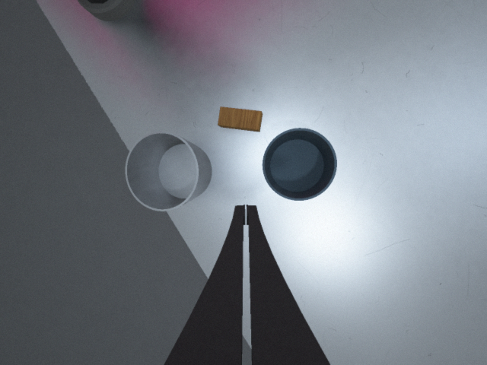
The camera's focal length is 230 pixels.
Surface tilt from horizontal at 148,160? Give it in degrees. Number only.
84
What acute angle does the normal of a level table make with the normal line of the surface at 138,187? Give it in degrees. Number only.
86
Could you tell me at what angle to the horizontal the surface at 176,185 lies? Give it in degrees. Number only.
0
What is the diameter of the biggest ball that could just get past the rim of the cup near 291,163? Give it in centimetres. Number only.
6.9
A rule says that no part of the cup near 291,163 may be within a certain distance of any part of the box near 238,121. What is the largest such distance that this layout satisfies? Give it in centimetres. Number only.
2.7
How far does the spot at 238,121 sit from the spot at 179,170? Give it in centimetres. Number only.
10.3
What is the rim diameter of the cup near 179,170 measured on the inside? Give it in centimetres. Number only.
8.4
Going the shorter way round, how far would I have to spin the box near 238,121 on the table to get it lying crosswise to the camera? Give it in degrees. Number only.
9
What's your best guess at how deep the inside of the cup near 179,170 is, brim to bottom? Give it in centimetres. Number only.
5.7
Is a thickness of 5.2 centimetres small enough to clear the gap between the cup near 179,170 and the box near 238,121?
Nope.
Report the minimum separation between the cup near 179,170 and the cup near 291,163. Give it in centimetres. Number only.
6.8
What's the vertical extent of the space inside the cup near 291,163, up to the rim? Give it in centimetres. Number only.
5.3
